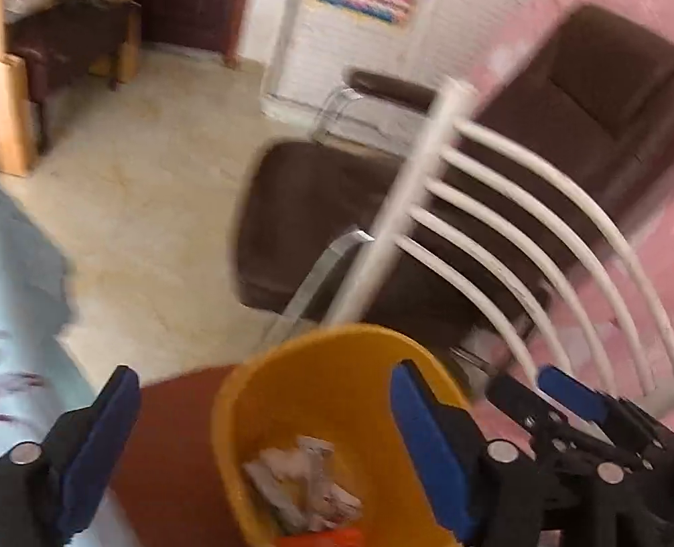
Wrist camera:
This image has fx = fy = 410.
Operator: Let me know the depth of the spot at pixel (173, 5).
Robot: 2039 mm.
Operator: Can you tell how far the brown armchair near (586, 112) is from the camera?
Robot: 613 mm.
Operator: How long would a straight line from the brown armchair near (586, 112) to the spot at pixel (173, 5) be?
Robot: 2463 mm.
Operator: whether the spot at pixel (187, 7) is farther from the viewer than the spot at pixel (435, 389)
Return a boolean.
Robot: True
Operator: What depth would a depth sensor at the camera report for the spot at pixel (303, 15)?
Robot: 1643 mm.
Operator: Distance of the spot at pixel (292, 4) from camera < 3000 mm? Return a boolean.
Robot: True
